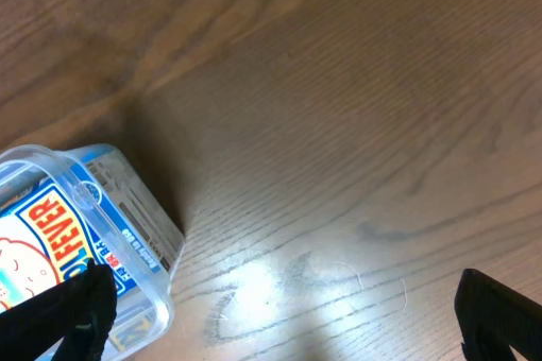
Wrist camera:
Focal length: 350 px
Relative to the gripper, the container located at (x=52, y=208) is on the left.
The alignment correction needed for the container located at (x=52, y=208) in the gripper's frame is 15.5 cm to the left and 4.7 cm down.
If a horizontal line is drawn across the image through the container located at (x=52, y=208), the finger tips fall below it.
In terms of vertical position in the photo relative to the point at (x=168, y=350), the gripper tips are further up.
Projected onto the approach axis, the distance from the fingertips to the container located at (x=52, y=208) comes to 12.2 cm.
